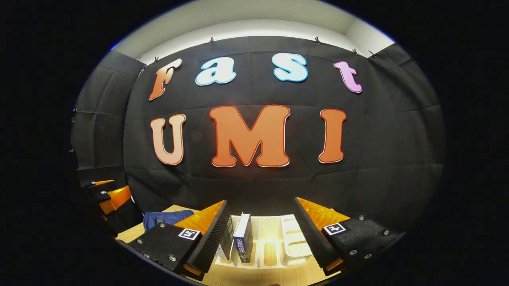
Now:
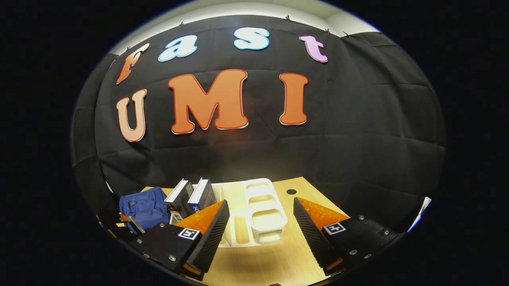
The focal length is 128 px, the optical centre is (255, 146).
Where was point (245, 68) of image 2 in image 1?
[288, 104]
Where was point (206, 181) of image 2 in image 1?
[247, 215]
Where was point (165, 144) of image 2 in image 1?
[203, 173]
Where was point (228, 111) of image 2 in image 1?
[271, 149]
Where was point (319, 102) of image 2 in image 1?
[355, 138]
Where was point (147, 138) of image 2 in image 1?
[184, 164]
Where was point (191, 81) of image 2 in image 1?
[234, 114]
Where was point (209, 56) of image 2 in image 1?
[250, 86]
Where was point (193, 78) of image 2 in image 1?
[236, 111]
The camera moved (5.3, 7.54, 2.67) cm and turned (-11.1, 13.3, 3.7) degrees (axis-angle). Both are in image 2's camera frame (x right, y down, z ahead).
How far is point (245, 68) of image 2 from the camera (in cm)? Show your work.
In image 1: (288, 104)
Lens distortion: too large to triangulate
Estimated depth ≈ 47.2 cm
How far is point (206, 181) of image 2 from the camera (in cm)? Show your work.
In image 1: (247, 215)
Lens distortion: too large to triangulate
Estimated depth ≈ 36.4 cm
